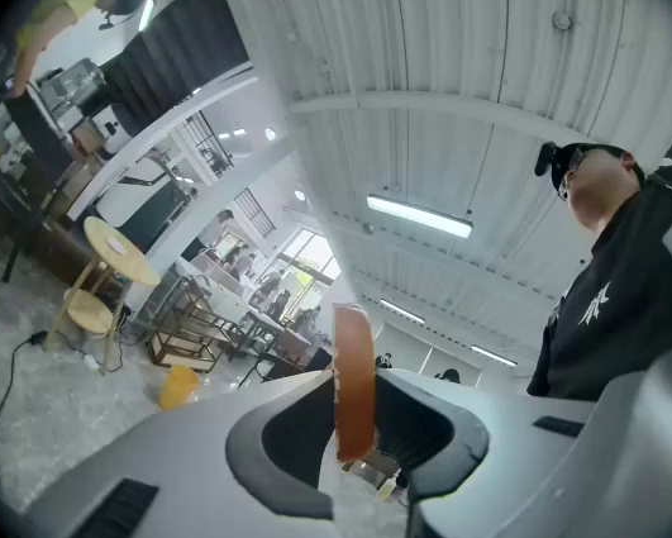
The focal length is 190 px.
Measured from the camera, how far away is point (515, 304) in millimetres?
2020

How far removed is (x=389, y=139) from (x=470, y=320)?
3.51 meters

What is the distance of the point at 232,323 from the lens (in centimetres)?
168.0

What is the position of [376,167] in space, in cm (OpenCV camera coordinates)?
(42.6, -111.7, 192.2)

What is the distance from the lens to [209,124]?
5.18 metres

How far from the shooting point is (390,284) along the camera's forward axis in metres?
4.04

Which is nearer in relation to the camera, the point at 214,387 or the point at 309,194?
the point at 214,387

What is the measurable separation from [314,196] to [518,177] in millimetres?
2416

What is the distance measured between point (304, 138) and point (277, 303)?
316.5 cm

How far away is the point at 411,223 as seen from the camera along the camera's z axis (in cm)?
226.3

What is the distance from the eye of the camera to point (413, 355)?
4328 mm

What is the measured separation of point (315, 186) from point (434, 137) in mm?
1705

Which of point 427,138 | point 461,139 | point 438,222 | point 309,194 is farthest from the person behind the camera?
point 309,194

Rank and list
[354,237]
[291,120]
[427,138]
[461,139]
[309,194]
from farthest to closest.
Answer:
[354,237] > [309,194] > [291,120] > [427,138] > [461,139]

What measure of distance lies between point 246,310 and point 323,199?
193.9 centimetres

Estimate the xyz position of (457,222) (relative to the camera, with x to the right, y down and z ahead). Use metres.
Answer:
(1.065, -0.423, 1.466)

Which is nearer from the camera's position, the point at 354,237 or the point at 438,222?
the point at 438,222

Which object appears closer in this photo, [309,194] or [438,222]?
[438,222]

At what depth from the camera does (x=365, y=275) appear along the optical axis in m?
4.42

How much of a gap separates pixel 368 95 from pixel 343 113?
0.45 metres

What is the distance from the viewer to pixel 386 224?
2.60m

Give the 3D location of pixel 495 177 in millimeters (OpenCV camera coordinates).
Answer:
(1306, -777, 1187)

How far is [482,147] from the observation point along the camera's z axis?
1.09 metres
